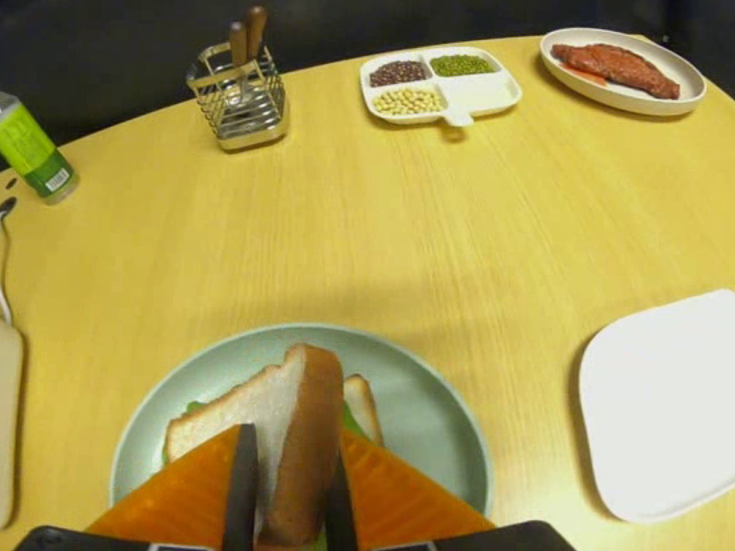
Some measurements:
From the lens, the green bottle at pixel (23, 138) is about 14.7 in away.
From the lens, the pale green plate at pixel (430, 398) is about 8.6 in away.
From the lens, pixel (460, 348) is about 9.9 in away.
